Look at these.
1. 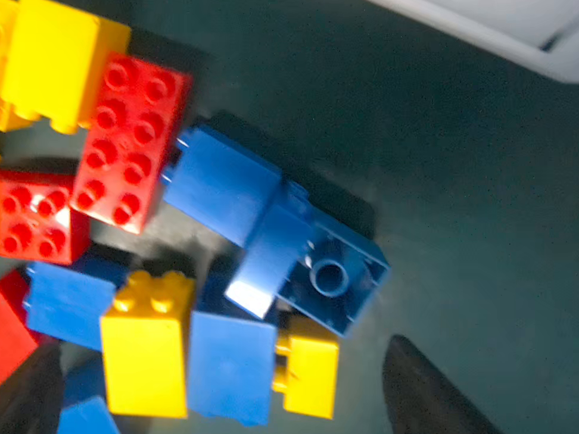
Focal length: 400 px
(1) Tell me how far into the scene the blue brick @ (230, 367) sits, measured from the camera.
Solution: 16.5 centimeters.
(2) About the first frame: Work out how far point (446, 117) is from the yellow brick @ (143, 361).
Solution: 15.0 centimeters.
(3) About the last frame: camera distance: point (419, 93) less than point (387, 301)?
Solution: Yes.
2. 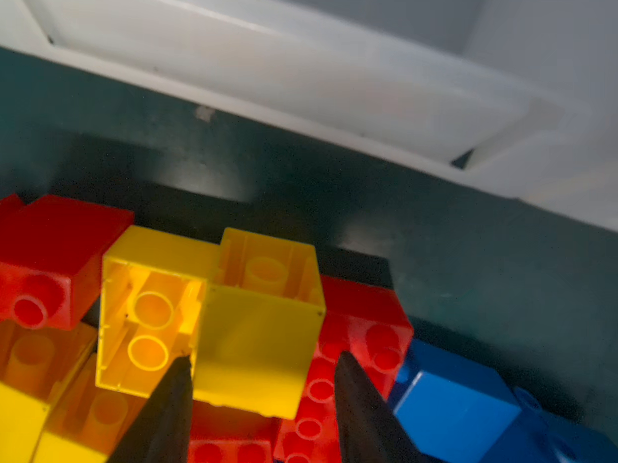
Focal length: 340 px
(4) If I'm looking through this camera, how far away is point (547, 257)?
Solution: 13.4 centimeters.
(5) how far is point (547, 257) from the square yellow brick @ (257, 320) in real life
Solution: 10.5 centimeters.
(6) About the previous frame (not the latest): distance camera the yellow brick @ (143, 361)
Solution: 16.2 centimeters.
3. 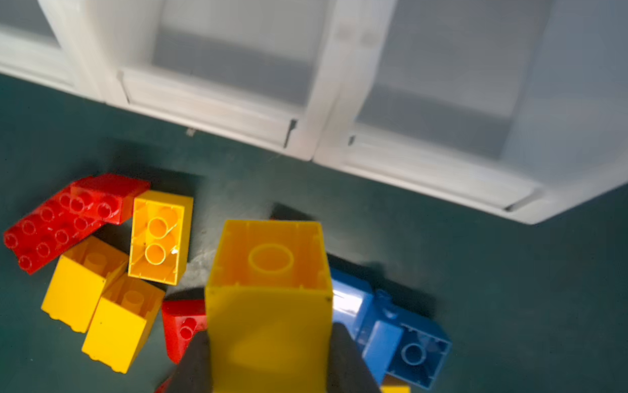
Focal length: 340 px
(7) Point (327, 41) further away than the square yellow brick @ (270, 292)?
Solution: Yes.
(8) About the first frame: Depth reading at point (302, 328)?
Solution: 18.4 centimeters.
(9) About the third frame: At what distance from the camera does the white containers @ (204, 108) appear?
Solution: 17.0 centimeters.
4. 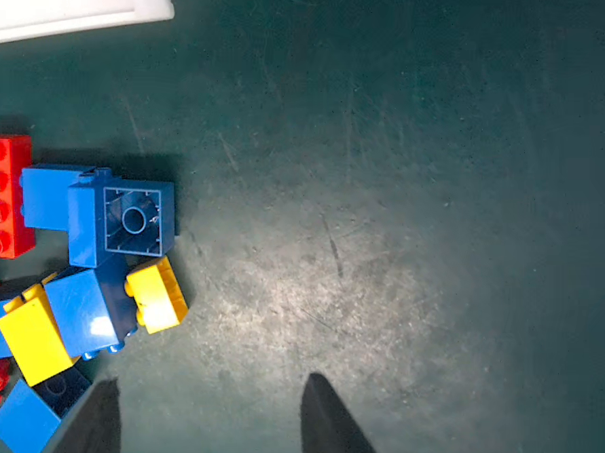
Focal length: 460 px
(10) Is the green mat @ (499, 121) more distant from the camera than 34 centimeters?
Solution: No.
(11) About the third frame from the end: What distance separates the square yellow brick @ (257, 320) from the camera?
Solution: 9.3 centimeters.
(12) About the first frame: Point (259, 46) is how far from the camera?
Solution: 15.8 centimeters.
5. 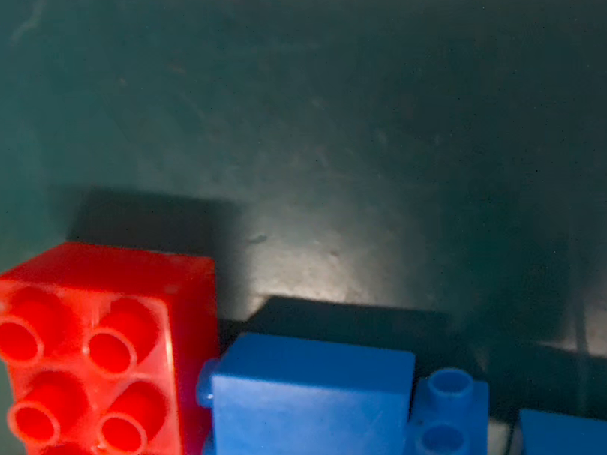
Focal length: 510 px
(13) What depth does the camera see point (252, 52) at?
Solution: 10.0 centimeters.
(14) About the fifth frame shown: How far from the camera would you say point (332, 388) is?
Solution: 9.5 centimeters.
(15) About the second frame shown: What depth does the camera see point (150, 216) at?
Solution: 11.3 centimeters.
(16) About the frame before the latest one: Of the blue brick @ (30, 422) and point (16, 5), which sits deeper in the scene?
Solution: The blue brick @ (30, 422).
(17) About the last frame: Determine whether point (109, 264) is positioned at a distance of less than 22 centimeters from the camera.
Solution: Yes.
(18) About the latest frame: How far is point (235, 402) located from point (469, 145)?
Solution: 6.4 centimeters.
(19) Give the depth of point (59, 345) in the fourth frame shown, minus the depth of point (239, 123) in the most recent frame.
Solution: 12.7 centimeters.
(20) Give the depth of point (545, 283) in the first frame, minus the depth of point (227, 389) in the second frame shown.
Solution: 9.1 centimeters.
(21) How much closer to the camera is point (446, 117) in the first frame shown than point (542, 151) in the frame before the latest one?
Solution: 5.6 centimeters.
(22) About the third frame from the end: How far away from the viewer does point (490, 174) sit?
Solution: 18.6 centimeters.
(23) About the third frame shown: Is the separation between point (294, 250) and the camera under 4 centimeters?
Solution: No.
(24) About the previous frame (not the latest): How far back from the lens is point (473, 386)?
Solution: 25.5 centimeters.
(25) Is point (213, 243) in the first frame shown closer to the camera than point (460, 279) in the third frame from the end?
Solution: Yes.
